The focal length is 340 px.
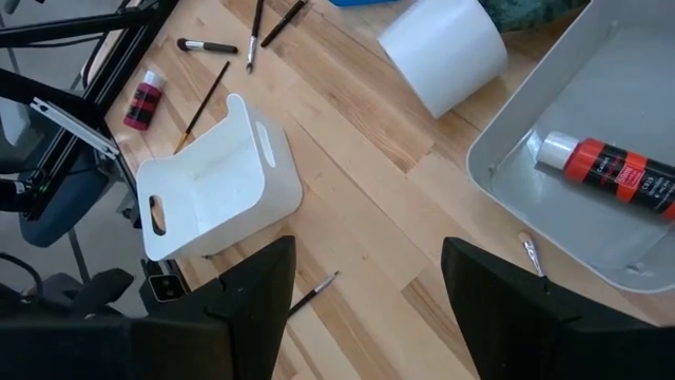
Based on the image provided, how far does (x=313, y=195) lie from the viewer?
1.332 ft

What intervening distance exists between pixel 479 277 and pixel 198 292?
6.4cm

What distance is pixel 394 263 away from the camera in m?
0.346

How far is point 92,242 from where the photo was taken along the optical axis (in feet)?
7.032

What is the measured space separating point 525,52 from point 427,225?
18.8 cm

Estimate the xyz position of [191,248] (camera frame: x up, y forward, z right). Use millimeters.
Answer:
(-67, 404, -173)

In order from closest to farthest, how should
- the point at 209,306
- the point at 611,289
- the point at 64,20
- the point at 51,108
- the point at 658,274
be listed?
1. the point at 209,306
2. the point at 658,274
3. the point at 611,289
4. the point at 64,20
5. the point at 51,108

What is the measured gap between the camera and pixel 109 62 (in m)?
0.651

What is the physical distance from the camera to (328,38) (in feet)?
1.435

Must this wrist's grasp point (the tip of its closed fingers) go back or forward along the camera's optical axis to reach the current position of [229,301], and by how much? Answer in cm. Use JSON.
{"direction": "back", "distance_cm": 4.5}

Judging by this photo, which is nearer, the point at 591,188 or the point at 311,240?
the point at 591,188

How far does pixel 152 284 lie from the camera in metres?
0.443

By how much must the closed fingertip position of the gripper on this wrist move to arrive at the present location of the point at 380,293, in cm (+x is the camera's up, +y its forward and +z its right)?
(-8.5, 23.9, 3.2)

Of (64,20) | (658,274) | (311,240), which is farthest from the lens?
(64,20)

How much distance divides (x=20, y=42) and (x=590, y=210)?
0.777 m

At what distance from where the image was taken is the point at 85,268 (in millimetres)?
2120

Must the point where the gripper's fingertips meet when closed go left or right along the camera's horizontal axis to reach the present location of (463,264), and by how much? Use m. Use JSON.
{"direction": "right", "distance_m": 0.023}

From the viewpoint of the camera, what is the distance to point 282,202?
383 mm

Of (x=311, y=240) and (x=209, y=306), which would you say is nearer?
(x=209, y=306)

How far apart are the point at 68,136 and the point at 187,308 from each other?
0.818 metres

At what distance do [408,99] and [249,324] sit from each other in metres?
0.340

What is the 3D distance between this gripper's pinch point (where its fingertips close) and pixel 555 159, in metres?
0.239

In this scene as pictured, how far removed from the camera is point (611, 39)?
0.289 metres

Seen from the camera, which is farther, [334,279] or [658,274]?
[334,279]

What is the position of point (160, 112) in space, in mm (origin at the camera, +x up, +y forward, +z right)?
(136, 583, -303)

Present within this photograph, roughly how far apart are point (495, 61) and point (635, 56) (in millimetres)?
113

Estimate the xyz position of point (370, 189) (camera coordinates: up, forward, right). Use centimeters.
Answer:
(0.3, 37.3, 3.6)
